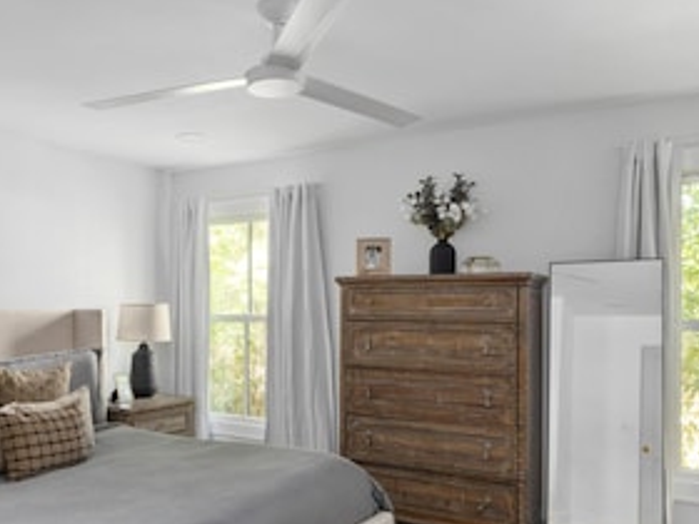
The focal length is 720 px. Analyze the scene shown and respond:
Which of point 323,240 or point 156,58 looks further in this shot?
point 323,240

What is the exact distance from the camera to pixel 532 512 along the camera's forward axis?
4229 mm

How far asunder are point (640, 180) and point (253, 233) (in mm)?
2586

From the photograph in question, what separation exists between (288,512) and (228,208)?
3321 millimetres

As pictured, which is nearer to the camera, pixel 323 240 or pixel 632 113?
pixel 632 113

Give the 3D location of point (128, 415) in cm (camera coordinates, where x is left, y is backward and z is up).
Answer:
(144, -443, -99)

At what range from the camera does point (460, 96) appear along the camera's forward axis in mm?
4169

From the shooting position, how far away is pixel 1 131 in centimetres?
427

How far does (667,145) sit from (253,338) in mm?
2903

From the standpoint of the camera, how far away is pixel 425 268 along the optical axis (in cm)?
490

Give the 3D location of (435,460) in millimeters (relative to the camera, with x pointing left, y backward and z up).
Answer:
(-451, -4176, -1126)

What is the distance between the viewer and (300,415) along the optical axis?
5162 millimetres

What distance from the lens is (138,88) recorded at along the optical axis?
3.65 metres

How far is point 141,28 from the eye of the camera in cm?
290

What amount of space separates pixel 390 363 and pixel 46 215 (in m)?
2.45

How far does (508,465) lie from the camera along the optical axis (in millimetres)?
4008

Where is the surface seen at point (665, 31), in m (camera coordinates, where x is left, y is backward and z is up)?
(-1.22, -3.36, 0.92)

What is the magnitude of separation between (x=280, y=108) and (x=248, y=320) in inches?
76.2

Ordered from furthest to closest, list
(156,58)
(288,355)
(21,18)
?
(288,355) > (156,58) > (21,18)

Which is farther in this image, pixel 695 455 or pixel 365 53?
pixel 695 455

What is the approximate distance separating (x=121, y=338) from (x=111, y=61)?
7.39 feet

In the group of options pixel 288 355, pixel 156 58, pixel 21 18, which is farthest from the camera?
pixel 288 355

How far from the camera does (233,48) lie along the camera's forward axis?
10.5 ft
